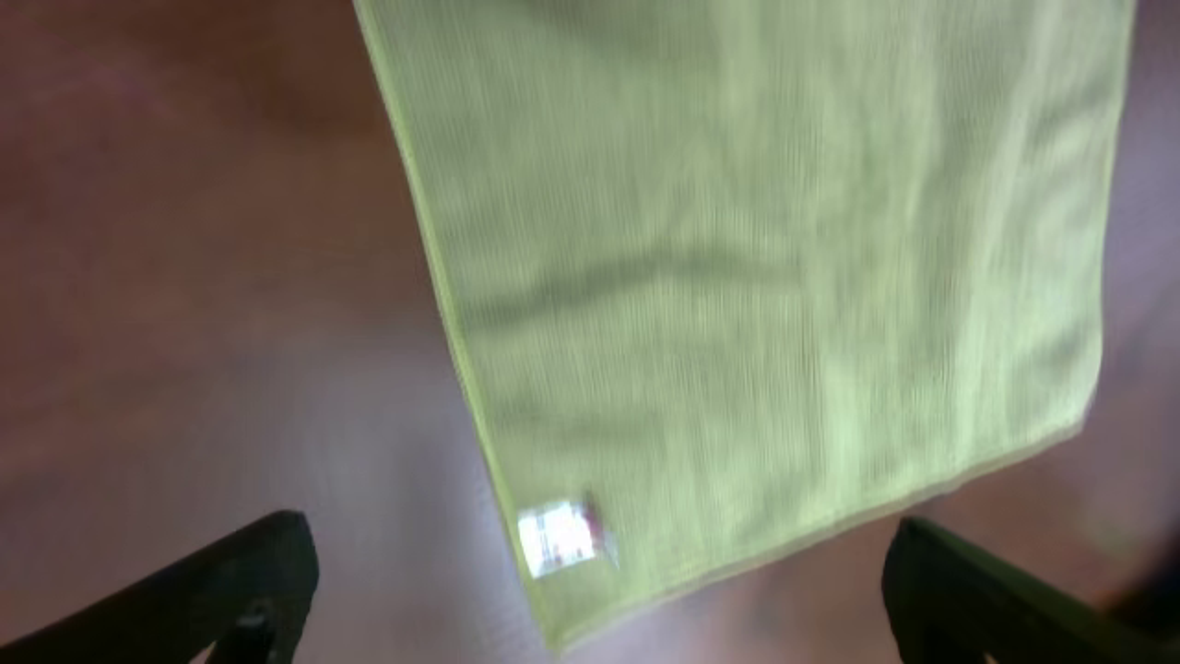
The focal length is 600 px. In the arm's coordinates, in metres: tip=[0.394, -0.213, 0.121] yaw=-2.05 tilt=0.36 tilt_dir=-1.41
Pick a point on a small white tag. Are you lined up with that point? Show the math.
Small white tag: at (555, 526)
Spot straight below the gripper: (486, 343)
Gap right in the image ≈ 0.025 m
Gap up in the image ≈ -0.081 m
Image right, in the arm's axes = (cos(yaw), sin(yaw)) = (cos(-2.05), sin(-2.05)) = (-0.461, -0.887)
Image up, in the arm's axes = (-sin(yaw), cos(yaw)) = (0.887, -0.461)
Move = gap right · image right + gap up · image up = 0.025 · (-0.461, -0.887) + (-0.081) · (0.887, -0.461) = (-0.083, 0.015) m
Target = tip + move = (0.394, -0.213) + (-0.083, 0.015) = (0.311, -0.198) m
Distance to move = √((-0.083)² + 0.015²) = 0.084 m
Lined up (within 0.02 m)? 0.084 ≥ 0.02, so no
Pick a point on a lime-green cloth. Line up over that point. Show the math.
Lime-green cloth: at (760, 194)
Spot straight below the gripper: (486, 343)
Gap right in the image ≈ 0.105 m
Gap up in the image ≈ 0.052 m
Image right, in the arm's axes = (cos(yaw), sin(yaw)) = (cos(-2.05), sin(-2.05)) = (-0.461, -0.887)
Image up, in the arm's axes = (-sin(yaw), cos(yaw)) = (0.887, -0.461)
Move = gap right · image right + gap up · image up = 0.105 · (-0.461, -0.887) + 0.052 · (0.887, -0.461) = (-0.002, -0.117) m
Target = tip + move = (0.394, -0.213) + (-0.002, -0.117) = (0.392, -0.330) m
Distance to move = √((-0.002)² + (-0.117)²) = 0.117 m
Lined up already (within 0.02 m)? 0.117 ≥ 0.02, so no
